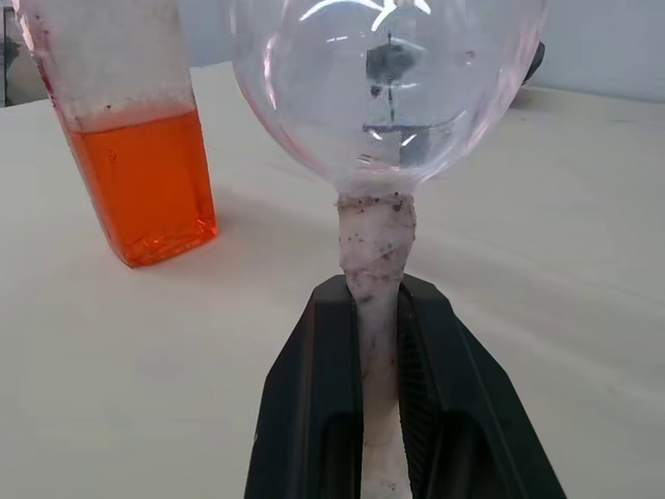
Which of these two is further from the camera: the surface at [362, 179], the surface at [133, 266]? surface at [133, 266]
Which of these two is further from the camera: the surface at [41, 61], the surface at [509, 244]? surface at [509, 244]
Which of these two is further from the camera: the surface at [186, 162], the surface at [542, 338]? surface at [186, 162]
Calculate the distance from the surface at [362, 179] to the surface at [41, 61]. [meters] 0.155
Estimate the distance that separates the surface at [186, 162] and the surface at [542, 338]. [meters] 0.186
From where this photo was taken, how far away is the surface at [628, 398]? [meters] 0.140
